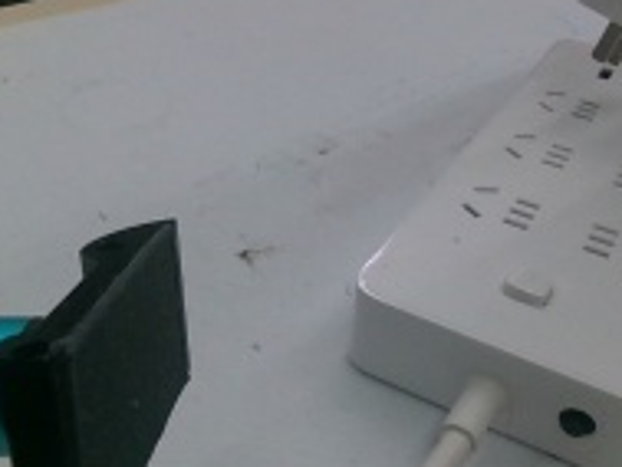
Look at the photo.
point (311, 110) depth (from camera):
338 mm
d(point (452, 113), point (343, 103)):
52 mm
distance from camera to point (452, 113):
340 mm
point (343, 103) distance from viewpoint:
345 mm
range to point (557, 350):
174 mm
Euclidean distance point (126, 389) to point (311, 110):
263 mm
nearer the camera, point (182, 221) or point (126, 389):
Point (126, 389)
